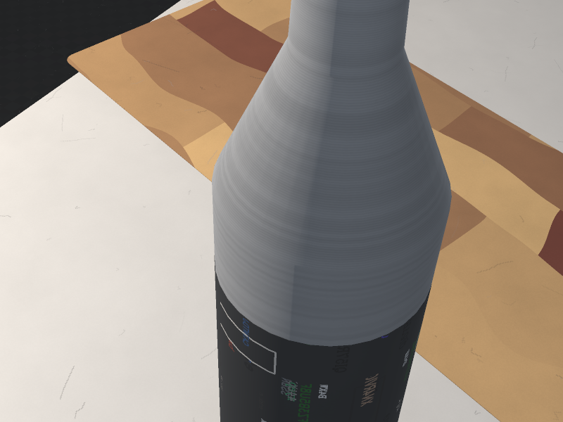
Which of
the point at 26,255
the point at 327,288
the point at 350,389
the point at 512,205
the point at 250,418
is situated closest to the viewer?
the point at 327,288

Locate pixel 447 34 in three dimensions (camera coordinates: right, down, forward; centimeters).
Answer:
(13.4, -14.3, 66.9)

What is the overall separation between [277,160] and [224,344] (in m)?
0.093

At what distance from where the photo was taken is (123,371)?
42.9 cm

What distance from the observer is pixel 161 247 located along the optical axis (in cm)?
49.2

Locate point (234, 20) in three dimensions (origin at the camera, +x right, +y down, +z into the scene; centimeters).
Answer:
(-3.8, -15.5, 67.2)

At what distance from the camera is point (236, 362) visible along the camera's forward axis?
291 mm

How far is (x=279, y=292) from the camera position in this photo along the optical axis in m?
0.248

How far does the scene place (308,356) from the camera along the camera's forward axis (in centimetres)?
26.5

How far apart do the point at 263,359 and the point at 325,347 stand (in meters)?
0.026

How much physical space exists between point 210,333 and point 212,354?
0.014 metres

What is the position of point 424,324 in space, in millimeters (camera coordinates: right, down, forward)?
(79, 63, 457)

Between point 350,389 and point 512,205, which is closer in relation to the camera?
point 350,389

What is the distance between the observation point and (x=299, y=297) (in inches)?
9.69

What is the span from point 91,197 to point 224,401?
0.765 ft

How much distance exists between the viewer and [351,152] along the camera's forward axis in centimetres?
22.3

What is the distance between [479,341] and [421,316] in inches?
7.20

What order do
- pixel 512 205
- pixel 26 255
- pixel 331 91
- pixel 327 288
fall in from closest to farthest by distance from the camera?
pixel 331 91 < pixel 327 288 < pixel 26 255 < pixel 512 205

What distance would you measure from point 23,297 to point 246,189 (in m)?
0.265

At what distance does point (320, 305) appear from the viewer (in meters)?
0.247

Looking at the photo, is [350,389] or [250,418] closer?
[350,389]

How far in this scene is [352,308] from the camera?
0.815 feet

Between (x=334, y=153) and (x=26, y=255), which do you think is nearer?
(x=334, y=153)
